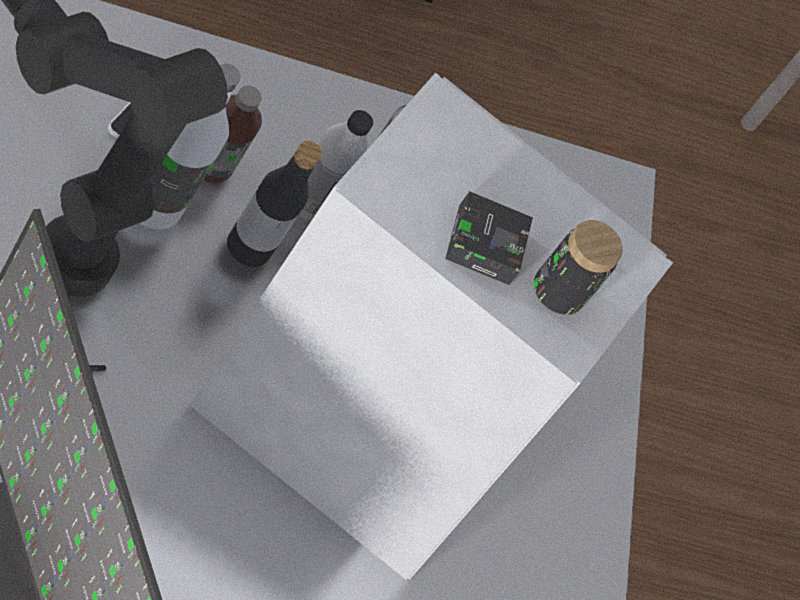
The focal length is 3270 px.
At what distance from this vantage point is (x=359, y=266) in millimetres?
3585

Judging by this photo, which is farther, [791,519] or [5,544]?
[791,519]

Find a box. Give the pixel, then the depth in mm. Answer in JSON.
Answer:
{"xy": [489, 238], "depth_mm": 3524}

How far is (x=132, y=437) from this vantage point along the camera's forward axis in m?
3.891

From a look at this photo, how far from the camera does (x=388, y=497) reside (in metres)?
3.839

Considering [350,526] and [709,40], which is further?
[709,40]

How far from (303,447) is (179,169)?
0.370m

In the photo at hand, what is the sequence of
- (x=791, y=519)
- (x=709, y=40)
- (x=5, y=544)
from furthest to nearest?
(x=709, y=40)
(x=791, y=519)
(x=5, y=544)

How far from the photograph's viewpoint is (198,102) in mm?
3619

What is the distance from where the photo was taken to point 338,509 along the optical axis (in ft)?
12.834

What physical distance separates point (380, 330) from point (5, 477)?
461 mm

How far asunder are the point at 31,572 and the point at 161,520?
0.235 m

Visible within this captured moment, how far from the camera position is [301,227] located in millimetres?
4125

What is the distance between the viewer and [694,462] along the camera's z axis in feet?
16.823

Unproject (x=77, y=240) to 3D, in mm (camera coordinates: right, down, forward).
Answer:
(-384, -71, 3893)

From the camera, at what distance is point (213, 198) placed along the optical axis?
409.9 centimetres

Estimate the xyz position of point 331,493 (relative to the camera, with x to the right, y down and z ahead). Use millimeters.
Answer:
(-82, 231, 3898)

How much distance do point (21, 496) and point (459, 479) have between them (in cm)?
49.9
